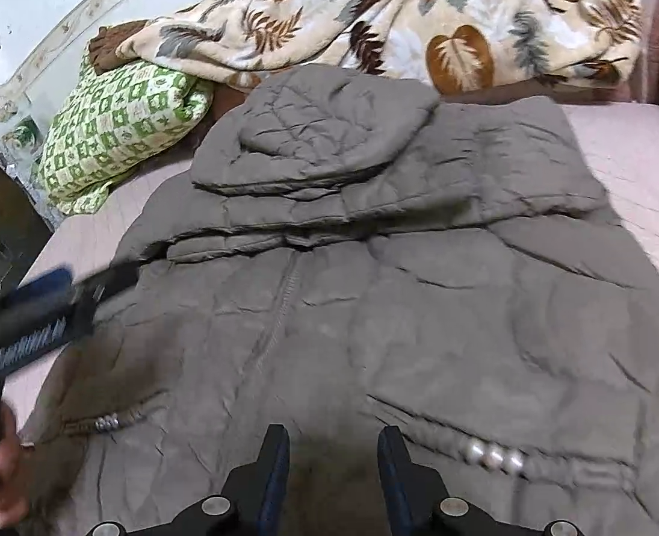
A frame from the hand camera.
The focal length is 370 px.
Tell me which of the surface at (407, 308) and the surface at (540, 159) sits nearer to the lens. surface at (407, 308)
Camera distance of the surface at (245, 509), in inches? 2.8
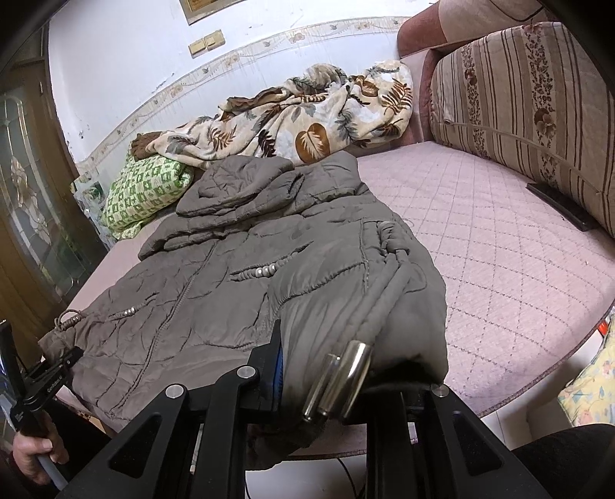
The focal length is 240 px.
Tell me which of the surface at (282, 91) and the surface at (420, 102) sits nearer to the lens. surface at (420, 102)
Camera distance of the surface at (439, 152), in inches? 20.4
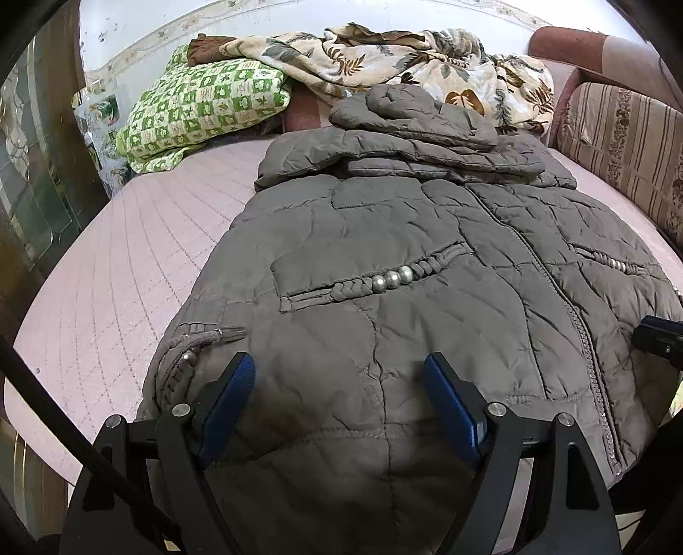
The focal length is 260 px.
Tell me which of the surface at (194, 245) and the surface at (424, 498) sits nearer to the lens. surface at (424, 498)
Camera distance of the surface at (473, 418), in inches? 2.6
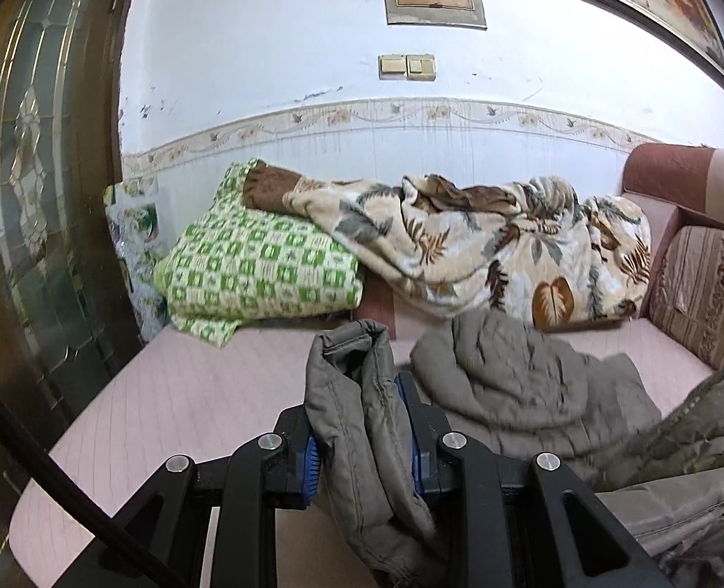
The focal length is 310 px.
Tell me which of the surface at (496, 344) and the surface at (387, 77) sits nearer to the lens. surface at (496, 344)
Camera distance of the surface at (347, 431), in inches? 3.4
